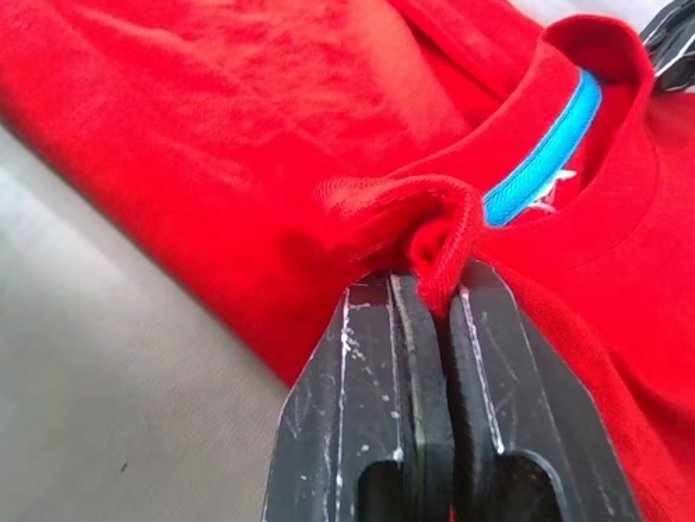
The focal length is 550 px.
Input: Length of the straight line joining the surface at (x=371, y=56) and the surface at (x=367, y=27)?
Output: 1.6 centimeters
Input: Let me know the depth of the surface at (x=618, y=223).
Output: 14.0 centimeters
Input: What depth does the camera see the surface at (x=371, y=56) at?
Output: 16.7 centimeters
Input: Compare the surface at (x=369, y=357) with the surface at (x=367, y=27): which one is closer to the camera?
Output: the surface at (x=369, y=357)
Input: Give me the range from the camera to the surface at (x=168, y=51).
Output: 14.1 centimeters
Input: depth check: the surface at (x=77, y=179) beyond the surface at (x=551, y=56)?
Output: no
